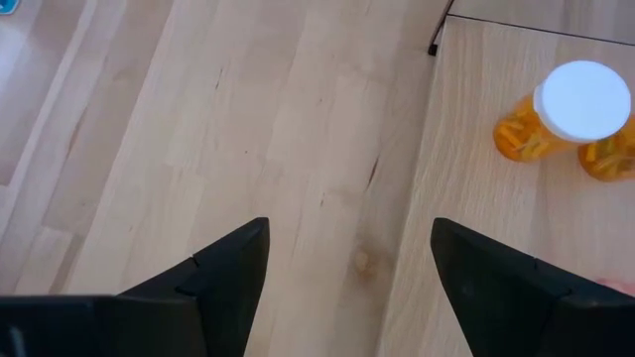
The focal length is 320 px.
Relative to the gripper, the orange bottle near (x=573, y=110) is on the right.
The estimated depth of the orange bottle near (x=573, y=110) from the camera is 6.7 inches.
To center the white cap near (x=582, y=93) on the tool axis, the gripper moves 5.2 inches right and 1.6 inches up.
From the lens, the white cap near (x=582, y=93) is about 6.8 inches away.
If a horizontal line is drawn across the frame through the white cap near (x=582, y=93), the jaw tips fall below it.
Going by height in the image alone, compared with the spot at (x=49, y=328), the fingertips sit higher.
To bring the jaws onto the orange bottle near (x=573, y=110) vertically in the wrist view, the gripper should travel 1.3 inches up.
